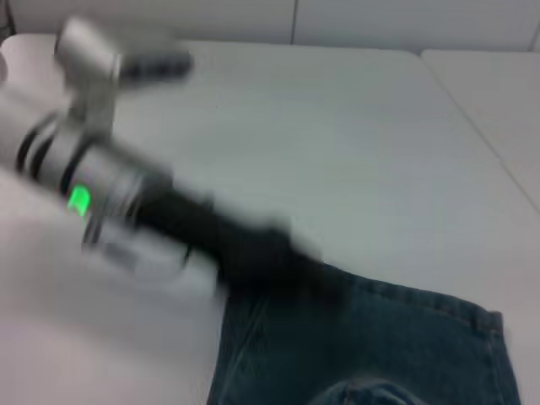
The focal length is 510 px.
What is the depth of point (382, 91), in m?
0.689
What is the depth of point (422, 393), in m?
0.354
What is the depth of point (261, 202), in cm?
49.7
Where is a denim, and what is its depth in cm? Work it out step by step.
Pixel: (434, 348)
Edge pixels: (222, 335), (503, 335)
Span in pixels = 503 - 222 = 281 px
Real span: about 21.6 cm
Depth = focal length * real span / span in pixels = 510 * 21.6 / 281 = 39.2 cm
